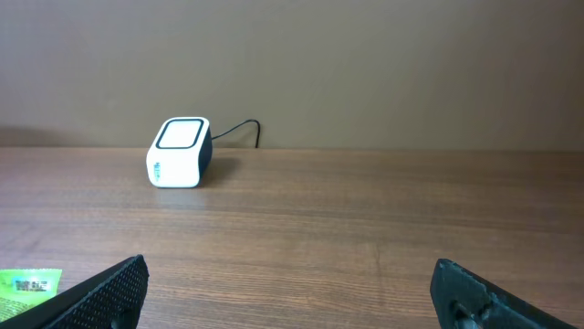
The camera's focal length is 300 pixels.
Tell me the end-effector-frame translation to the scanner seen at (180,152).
18.2 cm to the left, 11.3 cm down, 37.7 cm forward
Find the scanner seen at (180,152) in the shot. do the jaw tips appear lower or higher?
Lower
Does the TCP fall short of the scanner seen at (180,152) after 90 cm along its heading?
No
